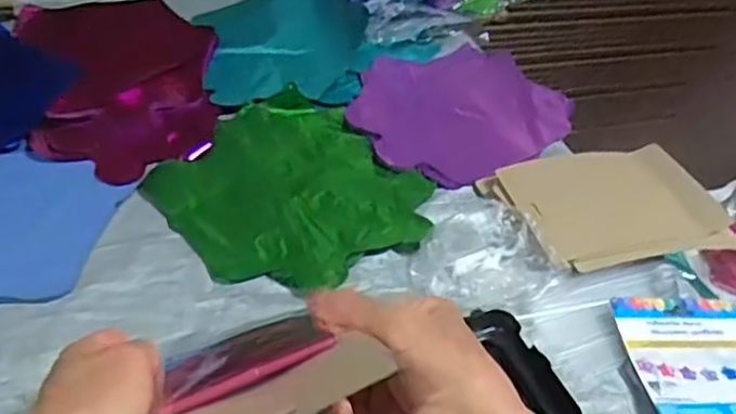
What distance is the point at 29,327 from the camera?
19.84 inches

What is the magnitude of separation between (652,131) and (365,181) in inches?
73.79

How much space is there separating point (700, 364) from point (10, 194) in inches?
23.03

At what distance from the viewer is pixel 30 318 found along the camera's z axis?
510mm

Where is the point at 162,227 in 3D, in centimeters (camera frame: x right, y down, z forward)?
(-17.7, 1.7, 59.4)

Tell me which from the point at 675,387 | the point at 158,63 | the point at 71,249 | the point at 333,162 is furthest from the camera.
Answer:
the point at 158,63

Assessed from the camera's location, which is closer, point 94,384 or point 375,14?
point 94,384

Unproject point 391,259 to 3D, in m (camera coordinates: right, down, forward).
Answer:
(0.020, 0.045, 0.594)

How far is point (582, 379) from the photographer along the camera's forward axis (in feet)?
1.710

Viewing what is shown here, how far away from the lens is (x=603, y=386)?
0.518 m

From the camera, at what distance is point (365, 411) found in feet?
1.209

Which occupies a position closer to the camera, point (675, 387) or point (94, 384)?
point (94, 384)

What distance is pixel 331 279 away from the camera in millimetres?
555

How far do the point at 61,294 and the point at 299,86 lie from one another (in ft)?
1.134

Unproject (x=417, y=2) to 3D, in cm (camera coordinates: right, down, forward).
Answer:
(6.2, -25.6, 86.6)

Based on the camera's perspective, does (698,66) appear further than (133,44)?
Yes

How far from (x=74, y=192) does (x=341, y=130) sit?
0.264m

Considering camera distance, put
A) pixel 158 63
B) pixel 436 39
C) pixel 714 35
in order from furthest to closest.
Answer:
pixel 714 35, pixel 436 39, pixel 158 63

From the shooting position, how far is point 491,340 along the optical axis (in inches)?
20.68

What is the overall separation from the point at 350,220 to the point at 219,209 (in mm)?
118

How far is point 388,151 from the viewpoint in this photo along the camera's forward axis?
27.33 inches

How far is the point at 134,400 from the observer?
0.303 metres

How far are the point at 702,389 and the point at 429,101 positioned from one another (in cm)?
41.2
